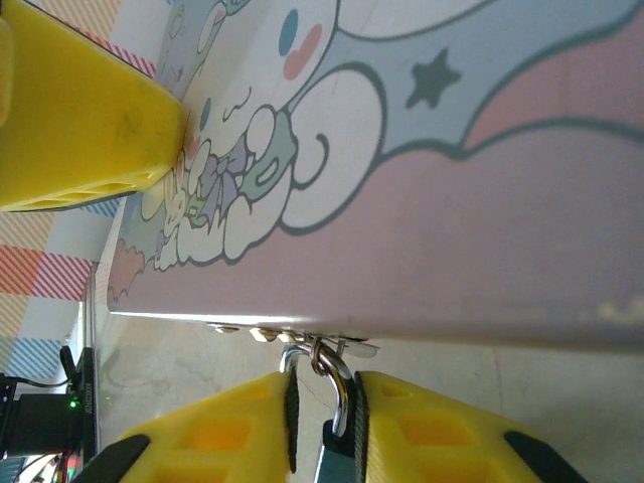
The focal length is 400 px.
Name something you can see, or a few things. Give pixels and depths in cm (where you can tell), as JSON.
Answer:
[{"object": "padlock", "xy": [341, 401], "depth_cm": 9.0}, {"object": "cartoon box", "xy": [453, 181]}]

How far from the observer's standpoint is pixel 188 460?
5.9cm

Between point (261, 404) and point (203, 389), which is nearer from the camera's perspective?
point (261, 404)

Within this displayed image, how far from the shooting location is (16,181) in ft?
0.33

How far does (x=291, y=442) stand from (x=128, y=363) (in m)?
0.34

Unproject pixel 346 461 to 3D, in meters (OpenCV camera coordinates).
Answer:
(0.007, 0.050, 0.089)

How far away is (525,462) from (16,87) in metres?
0.13

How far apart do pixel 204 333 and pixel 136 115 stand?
17.4cm

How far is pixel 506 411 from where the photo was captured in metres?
0.09

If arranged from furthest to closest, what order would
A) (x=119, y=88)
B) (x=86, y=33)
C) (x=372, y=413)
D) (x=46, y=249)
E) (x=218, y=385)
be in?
1. (x=46, y=249)
2. (x=86, y=33)
3. (x=218, y=385)
4. (x=119, y=88)
5. (x=372, y=413)

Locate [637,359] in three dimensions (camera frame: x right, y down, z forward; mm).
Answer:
(63, 23, 77)

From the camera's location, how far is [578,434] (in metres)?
0.08

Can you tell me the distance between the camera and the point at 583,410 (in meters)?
0.08

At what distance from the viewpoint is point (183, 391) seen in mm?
249

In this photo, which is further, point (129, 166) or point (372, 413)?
point (129, 166)

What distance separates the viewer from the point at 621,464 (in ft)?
0.25

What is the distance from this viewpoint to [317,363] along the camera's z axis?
0.09 meters

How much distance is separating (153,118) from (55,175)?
0.096 feet
